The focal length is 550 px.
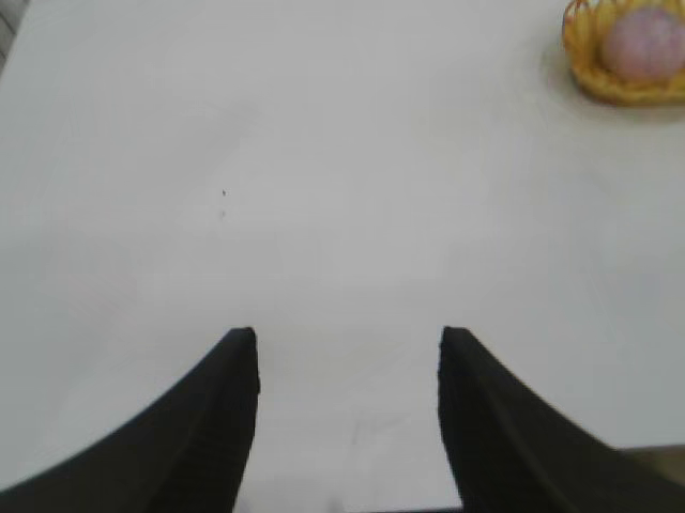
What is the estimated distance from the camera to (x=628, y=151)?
0.399 m

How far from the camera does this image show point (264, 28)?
473 millimetres

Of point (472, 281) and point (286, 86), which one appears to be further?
point (286, 86)

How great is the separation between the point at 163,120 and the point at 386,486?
29.3 centimetres

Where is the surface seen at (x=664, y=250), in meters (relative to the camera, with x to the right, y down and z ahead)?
(0.198, 0.005, 0.350)

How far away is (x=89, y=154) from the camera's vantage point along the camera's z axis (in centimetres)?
38.4

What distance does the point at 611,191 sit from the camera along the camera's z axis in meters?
0.377

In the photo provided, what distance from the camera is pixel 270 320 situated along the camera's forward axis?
0.316 m

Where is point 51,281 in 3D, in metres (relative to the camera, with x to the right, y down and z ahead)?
(-0.174, 0.023, 0.327)

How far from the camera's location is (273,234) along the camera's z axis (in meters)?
0.350

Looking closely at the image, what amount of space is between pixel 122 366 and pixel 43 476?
250 millimetres

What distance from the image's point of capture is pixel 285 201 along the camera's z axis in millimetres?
365

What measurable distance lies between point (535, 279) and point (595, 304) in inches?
1.42

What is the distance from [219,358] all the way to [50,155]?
344mm

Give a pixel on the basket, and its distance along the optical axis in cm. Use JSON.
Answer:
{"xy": [583, 56], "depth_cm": 43.3}

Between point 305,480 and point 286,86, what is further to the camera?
point 286,86

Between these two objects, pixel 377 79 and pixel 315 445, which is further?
pixel 377 79

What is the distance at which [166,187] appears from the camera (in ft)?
1.212
